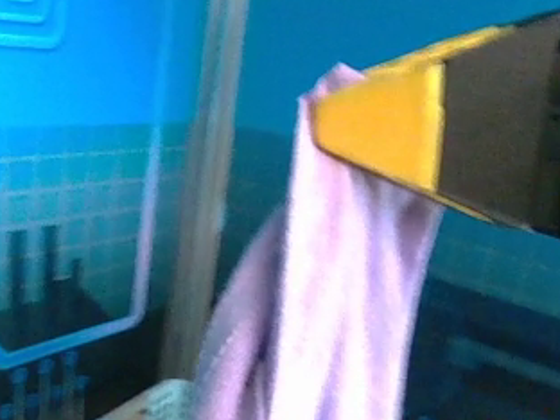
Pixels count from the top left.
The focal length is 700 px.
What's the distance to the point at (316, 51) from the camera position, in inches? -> 31.9
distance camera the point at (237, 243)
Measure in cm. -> 90.4
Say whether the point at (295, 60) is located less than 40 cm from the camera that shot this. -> No.
